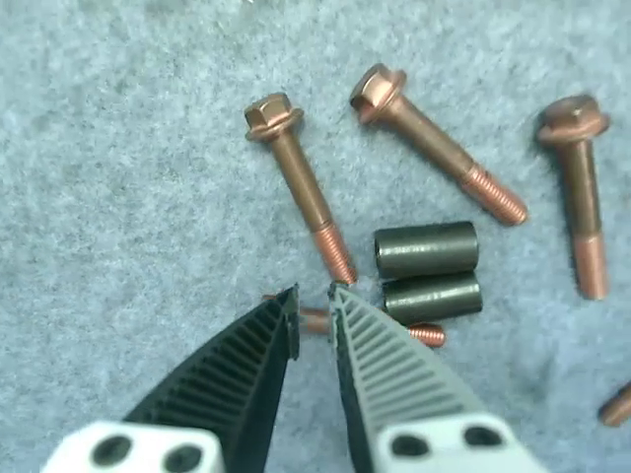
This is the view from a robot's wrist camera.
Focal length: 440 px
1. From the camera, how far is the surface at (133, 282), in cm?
18.0 cm from the camera.
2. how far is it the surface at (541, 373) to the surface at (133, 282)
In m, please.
Best guess: 0.172 m.
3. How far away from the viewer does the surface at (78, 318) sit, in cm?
Maybe 18.8 cm.
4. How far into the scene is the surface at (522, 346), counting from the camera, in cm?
18.2 cm, roughly.
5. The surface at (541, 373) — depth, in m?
Maybe 0.186 m.
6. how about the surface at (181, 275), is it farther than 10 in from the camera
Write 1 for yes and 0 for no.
0
